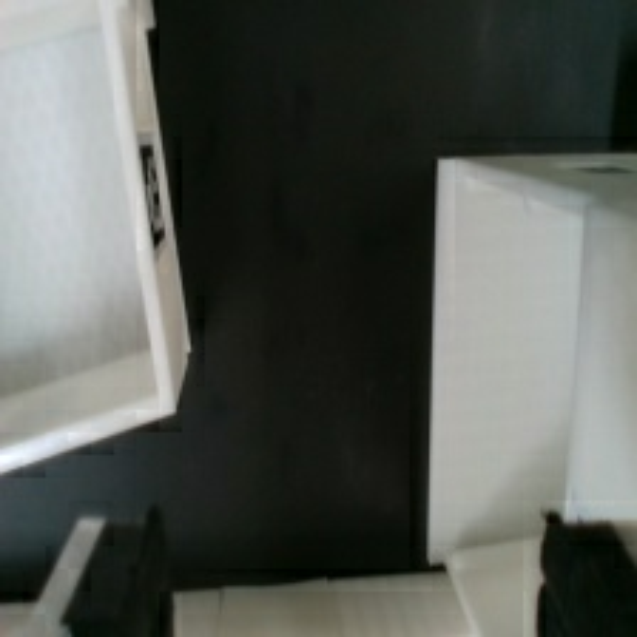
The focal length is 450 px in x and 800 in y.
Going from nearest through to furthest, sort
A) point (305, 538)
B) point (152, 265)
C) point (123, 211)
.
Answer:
point (152, 265) < point (123, 211) < point (305, 538)

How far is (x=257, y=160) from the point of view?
193mm

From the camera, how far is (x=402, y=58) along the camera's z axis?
197 millimetres

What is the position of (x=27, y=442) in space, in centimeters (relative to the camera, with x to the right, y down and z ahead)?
(-9.5, 2.3, 14.4)

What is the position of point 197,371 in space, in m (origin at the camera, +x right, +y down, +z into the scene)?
(-0.056, 0.015, 0.201)

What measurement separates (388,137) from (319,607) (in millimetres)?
127

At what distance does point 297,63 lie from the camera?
19.0 cm

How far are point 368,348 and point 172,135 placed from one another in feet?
0.33

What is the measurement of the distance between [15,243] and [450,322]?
0.19 meters

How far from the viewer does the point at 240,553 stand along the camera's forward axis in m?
0.22

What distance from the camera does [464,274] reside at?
21.5 centimetres

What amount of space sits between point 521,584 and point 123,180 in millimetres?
214

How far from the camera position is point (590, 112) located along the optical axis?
8.41 inches

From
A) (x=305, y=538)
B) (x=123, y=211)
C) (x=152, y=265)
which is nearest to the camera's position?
(x=152, y=265)

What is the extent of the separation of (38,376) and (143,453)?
0.150 ft

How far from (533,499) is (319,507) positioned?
0.374 ft

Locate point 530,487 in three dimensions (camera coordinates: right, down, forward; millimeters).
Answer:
(109, 51, 237)

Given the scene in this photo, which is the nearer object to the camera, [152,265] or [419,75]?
[152,265]

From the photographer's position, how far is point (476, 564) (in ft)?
0.76

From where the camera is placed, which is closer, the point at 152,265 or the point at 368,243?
the point at 152,265

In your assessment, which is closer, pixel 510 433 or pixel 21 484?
pixel 21 484

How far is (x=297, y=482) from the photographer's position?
21.6cm

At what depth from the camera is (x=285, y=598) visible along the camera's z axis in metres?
0.21
